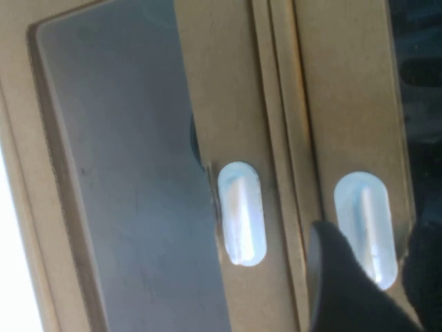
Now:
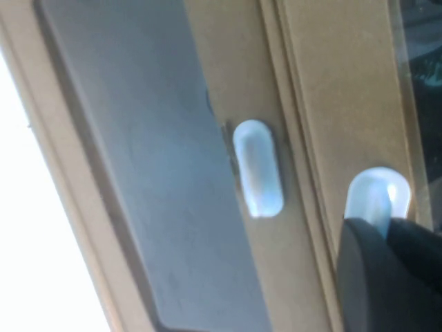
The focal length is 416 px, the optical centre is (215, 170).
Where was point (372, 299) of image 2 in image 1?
on the gripper
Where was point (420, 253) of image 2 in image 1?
on the gripper
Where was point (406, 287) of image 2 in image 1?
on the gripper
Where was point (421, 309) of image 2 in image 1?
on the gripper
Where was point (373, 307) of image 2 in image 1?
on the gripper
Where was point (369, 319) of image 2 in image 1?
on the gripper
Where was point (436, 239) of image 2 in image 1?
on the gripper
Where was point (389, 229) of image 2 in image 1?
on the gripper
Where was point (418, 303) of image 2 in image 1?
on the gripper
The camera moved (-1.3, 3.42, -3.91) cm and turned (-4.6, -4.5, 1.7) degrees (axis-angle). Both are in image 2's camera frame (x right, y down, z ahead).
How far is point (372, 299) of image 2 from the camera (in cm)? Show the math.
In image 1: it moves with the camera, so can't triangulate
Estimated depth ≈ 4.8 cm
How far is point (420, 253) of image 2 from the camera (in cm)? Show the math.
In image 1: it moves with the camera, so can't triangulate
Estimated depth ≈ 8.8 cm
